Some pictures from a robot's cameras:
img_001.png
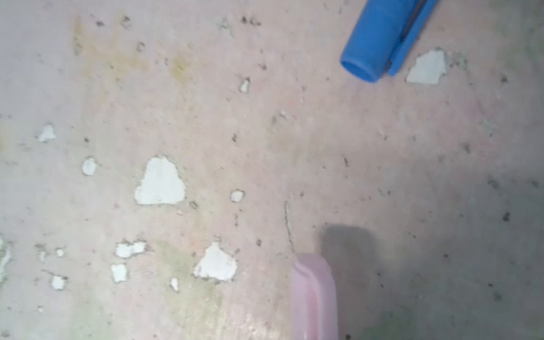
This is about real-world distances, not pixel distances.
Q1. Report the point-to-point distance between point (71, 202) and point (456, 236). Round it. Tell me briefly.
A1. Just about 0.15 m.

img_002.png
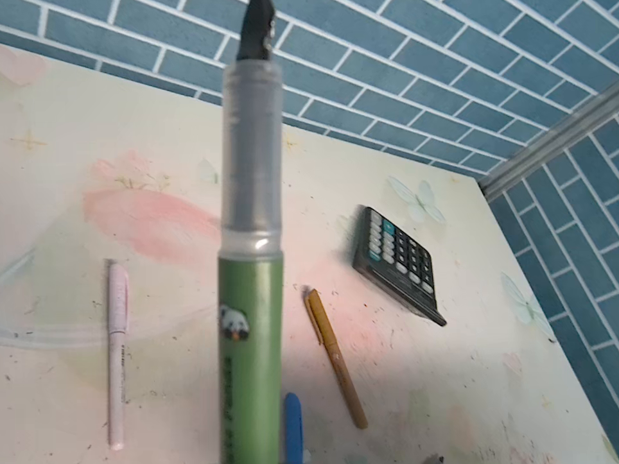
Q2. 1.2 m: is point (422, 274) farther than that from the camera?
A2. no

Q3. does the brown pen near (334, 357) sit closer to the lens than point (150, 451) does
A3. no

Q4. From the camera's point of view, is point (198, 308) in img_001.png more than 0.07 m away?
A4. yes

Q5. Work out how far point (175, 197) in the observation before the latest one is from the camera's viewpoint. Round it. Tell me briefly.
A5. Roughly 0.12 m from the viewpoint.

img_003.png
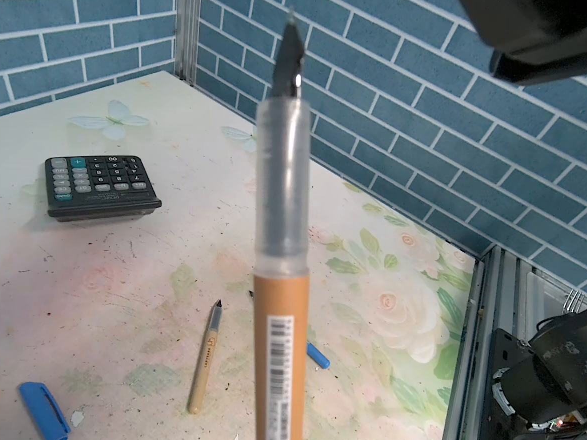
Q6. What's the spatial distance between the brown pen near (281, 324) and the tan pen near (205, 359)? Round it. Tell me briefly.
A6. 0.29 m or so.

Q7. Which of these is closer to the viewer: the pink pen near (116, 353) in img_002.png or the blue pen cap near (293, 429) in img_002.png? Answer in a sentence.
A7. The pink pen is closer.

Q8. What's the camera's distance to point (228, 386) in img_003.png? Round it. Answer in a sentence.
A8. That's 0.31 m.

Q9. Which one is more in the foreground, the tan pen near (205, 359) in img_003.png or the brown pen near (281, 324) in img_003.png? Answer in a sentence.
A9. Pretty sure it's the brown pen.

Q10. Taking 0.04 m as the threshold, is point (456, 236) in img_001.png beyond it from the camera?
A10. yes

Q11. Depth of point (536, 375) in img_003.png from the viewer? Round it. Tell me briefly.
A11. About 0.36 m from the camera.

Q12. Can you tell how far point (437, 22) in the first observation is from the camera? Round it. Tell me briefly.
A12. Around 0.09 m.

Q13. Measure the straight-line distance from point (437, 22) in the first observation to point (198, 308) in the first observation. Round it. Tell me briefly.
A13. 0.12 m or so.

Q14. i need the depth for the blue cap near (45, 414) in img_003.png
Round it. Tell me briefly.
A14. Around 0.24 m.

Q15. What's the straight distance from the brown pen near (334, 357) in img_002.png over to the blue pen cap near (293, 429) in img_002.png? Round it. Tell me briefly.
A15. Approximately 0.09 m.

